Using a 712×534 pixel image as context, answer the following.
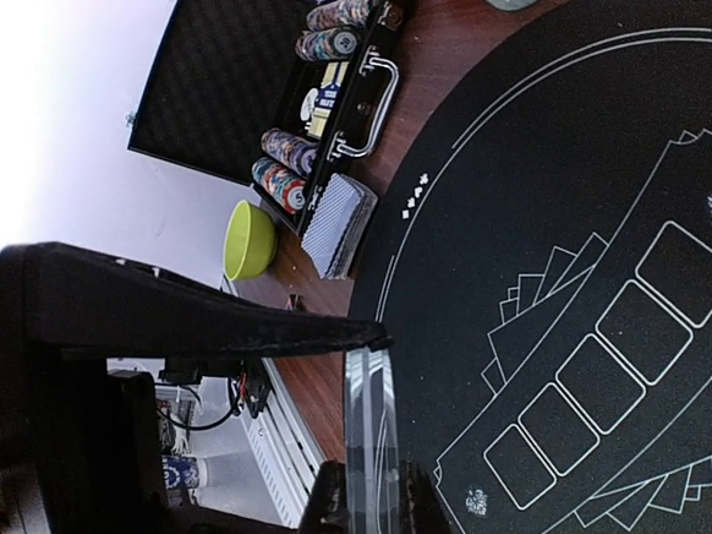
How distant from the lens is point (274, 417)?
499mm

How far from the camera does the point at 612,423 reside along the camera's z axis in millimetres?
172

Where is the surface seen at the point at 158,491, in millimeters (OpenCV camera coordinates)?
(-69, 78, 119)

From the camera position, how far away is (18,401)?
0.206 feet

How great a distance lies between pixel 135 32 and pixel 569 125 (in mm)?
613

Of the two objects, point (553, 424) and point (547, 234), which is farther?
point (547, 234)

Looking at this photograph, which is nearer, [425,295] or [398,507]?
[398,507]

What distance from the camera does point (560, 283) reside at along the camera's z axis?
0.695 feet

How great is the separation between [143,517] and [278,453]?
39.2cm

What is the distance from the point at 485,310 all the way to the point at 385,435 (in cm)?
18.5

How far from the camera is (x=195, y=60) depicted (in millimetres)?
532

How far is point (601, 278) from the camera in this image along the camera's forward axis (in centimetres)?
19.1

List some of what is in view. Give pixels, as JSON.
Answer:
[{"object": "clear disc", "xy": [371, 431]}]

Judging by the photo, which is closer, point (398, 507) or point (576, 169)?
point (398, 507)

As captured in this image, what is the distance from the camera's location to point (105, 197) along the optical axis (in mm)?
604

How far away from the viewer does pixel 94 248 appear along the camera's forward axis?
2.085ft

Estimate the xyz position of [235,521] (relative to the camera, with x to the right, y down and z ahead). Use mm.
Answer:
(-41, 85, 118)

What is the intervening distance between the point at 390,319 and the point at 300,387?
17.5cm
